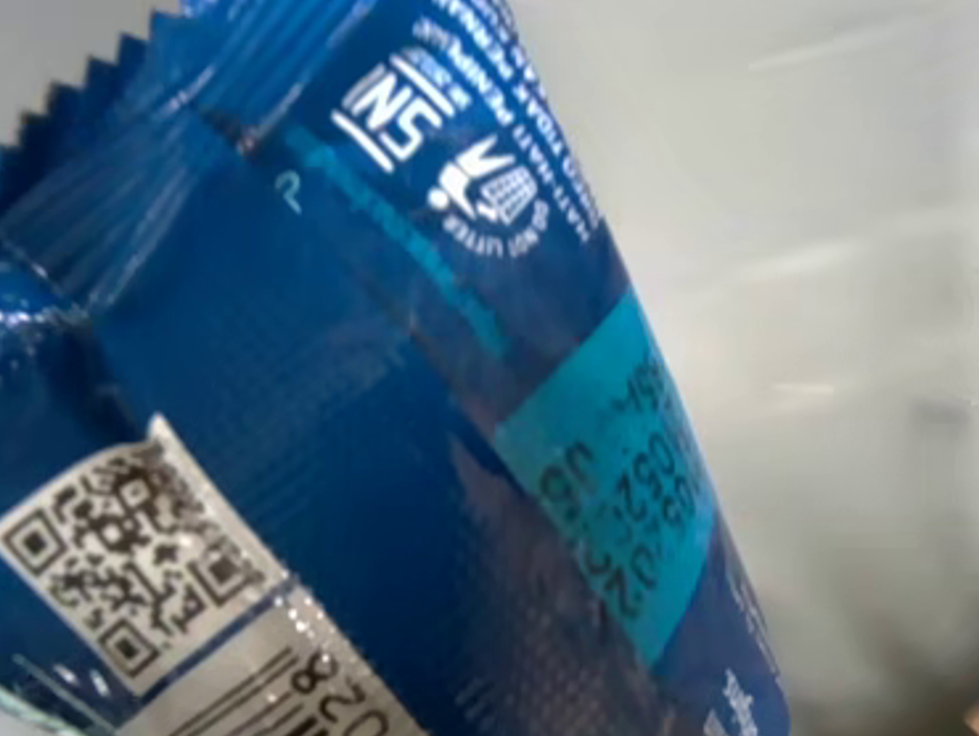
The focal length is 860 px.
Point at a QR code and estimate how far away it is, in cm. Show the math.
Pixel: (130, 544)
Opposite edges: (69, 473), (206, 644)
Span in pixels = √((206 - 69)² + (644 - 473)²) = 219 px
True span ≈ 1.3 cm
Depth = focal length × true span / span in pixels = 860 × 1.3 / 219 = 5.1 cm
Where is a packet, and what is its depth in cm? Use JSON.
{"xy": [289, 461], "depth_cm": 5.3}
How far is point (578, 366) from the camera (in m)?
0.064
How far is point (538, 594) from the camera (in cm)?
6.1
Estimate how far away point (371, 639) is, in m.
0.055
